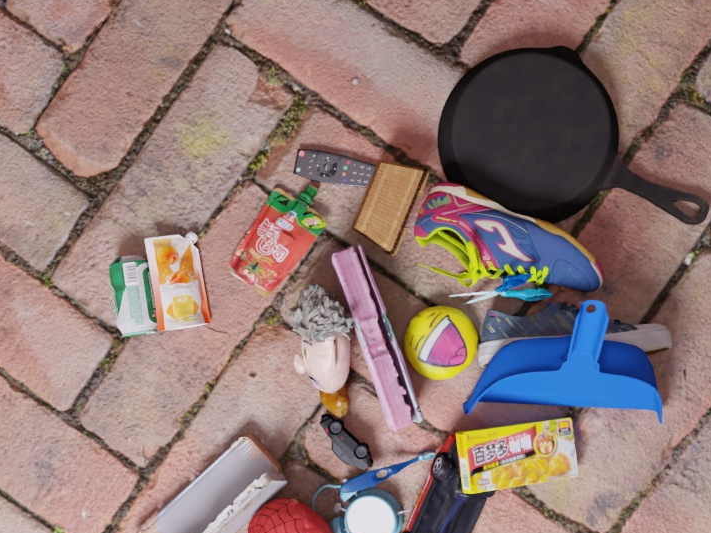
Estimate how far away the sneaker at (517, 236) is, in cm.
112.4
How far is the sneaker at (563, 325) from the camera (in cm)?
112.8
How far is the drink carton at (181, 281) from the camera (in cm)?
118.3
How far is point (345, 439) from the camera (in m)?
1.150
